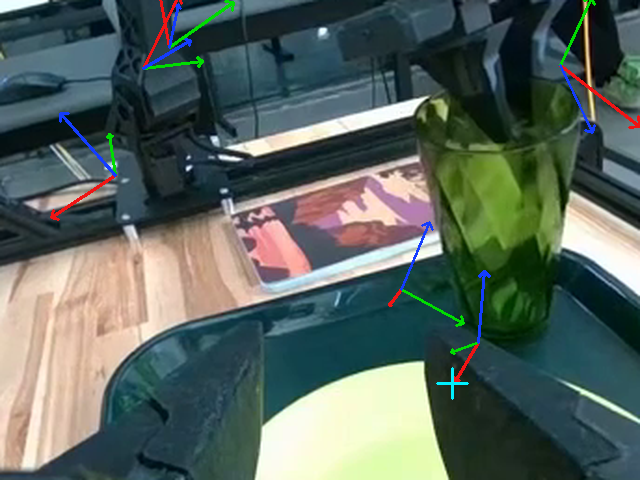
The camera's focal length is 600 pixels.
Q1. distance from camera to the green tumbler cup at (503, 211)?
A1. 35.4 cm.

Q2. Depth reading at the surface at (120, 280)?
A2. 55.3 cm.

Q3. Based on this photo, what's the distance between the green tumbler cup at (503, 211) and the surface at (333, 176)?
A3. 34.1 cm.

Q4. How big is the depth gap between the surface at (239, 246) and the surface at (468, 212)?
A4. 21.0 cm.

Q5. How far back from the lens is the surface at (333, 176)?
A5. 67.8 cm.

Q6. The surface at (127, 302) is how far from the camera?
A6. 52.0 cm.

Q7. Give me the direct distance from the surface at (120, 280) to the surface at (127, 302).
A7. 4.1 cm.

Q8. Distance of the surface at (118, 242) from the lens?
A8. 61.5 cm.

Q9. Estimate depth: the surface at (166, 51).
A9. 56.5 cm.

